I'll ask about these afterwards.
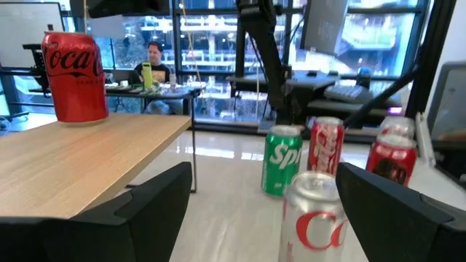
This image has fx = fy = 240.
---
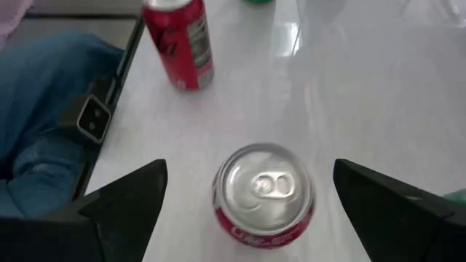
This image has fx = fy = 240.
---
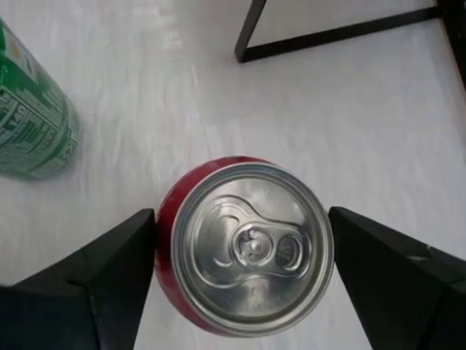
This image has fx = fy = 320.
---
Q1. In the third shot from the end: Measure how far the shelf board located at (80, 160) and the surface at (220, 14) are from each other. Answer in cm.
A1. 344.9 cm

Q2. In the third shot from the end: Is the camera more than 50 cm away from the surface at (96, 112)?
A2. nope

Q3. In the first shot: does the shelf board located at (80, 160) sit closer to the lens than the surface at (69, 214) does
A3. nope

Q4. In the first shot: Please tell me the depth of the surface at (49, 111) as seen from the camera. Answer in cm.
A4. 353.8 cm

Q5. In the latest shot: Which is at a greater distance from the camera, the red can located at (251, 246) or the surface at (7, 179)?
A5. the surface at (7, 179)

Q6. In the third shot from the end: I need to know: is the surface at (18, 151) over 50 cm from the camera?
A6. nope

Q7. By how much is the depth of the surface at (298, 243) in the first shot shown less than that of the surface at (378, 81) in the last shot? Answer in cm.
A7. 4.0 cm

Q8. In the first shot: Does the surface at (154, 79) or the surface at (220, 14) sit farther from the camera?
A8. the surface at (220, 14)

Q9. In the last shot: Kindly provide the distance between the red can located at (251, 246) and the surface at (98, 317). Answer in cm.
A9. 4.7 cm

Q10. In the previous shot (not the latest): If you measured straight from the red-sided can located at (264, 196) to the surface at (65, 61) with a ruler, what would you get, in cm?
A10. 34.9 cm

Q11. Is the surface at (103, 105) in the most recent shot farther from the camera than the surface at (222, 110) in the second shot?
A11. nope

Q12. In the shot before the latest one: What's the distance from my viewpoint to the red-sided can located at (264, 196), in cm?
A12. 13.5 cm

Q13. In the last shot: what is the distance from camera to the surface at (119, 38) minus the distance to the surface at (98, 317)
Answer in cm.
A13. 16.1 cm

